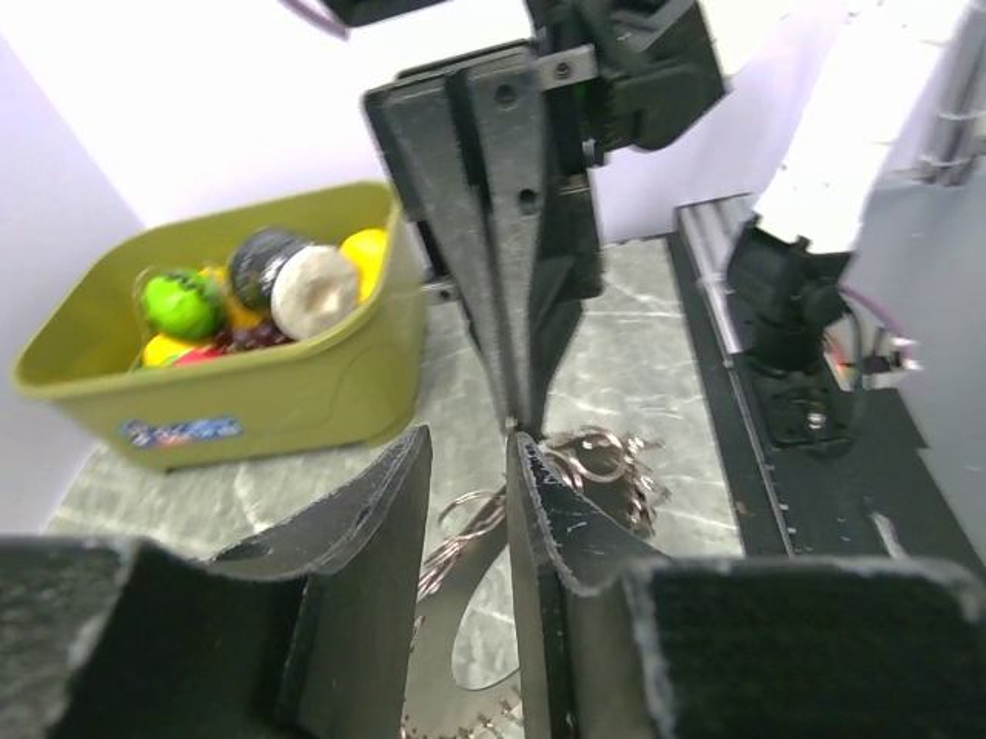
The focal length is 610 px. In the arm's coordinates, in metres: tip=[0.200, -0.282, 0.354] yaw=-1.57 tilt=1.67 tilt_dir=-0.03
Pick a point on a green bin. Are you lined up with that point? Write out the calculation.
Green bin: pixel (333, 388)
Spot straight below the gripper: below the picture
Gap right in the picture: about -0.203 m
Gap up in the picture: about 0.277 m
Picture right, in the arm's axes = (cos(yaw), sin(yaw)) = (cos(-1.57), sin(-1.57)) = (0.001, -1.000)
Picture up, in the arm's axes = (-sin(yaw), cos(yaw)) = (1.000, 0.001)
Move = gap right * picture right + gap up * picture up = -0.203 * (0.001, -1.000) + 0.277 * (1.000, 0.001) = (0.277, 0.203) m
Goal = tip + move = (0.200, -0.282) + (0.277, 0.203) = (0.477, -0.079) m
Distance to move = sqrt(0.277^2 + 0.203^2) = 0.343 m
Lined up (within 0.02 m)? 0.343 >= 0.02, so no
